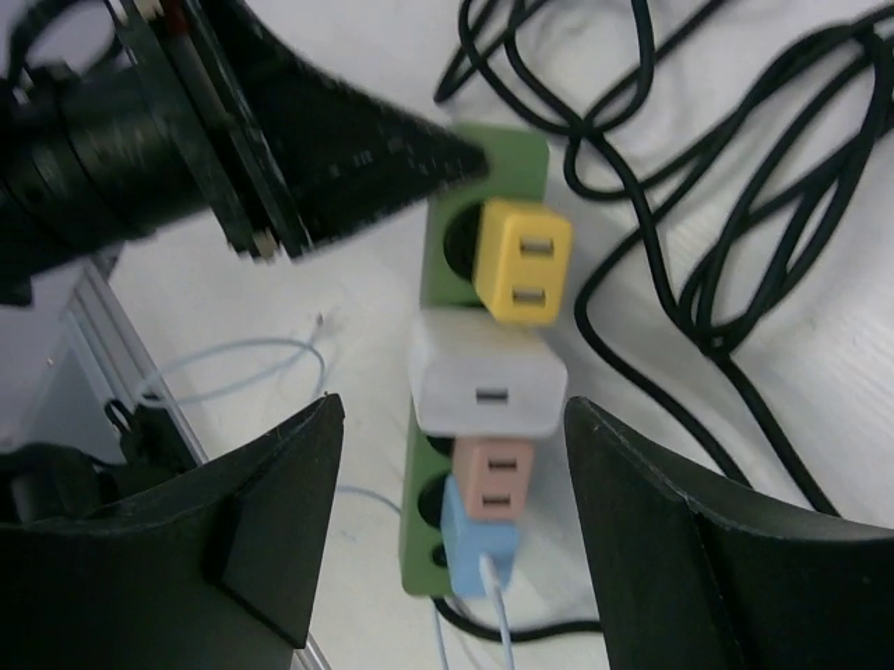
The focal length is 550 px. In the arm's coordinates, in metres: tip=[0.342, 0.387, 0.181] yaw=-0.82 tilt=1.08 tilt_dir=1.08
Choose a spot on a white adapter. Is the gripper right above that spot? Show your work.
White adapter: at (485, 377)
Spot straight below the gripper: (545, 408)
Gap right in the picture ≈ -0.016 m
Gap up in the picture ≈ 0.012 m
Picture right, in the arm's axes = (cos(yaw), sin(yaw)) = (cos(-0.82), sin(-0.82)) = (0.682, -0.731)
Picture up, in the arm's axes = (-sin(yaw), cos(yaw)) = (0.731, 0.682)
Move = gap right · picture right + gap up · picture up = -0.016 · (0.682, -0.731) + 0.012 · (0.731, 0.682) = (-0.002, 0.020) m
Goal = tip + move = (0.342, 0.387) + (-0.002, 0.020) = (0.340, 0.407) m
Length of the move = √((-0.002)² + 0.020²) = 0.02010 m
Lined up (within 0.02 m)? 0.02010 ≥ 0.02, so no
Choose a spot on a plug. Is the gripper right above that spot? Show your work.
Plug: at (492, 468)
Spot straight below the gripper: (545, 408)
Gap right in the picture ≈ -0.029 m
Gap up in the picture ≈ -0.024 m
Picture right, in the arm's axes = (cos(yaw), sin(yaw)) = (cos(-0.82), sin(-0.82)) = (0.682, -0.731)
Picture up, in the arm's axes = (-sin(yaw), cos(yaw)) = (0.731, 0.682)
Move = gap right · picture right + gap up · picture up = -0.029 · (0.682, -0.731) + (-0.024) · (0.731, 0.682) = (-0.037, 0.005) m
Goal = tip + move = (0.342, 0.387) + (-0.037, 0.005) = (0.305, 0.392) m
Length of the move = √((-0.037)² + 0.005²) = 0.037 m
Lined up (within 0.02 m)? 0.037 ≥ 0.02, so no
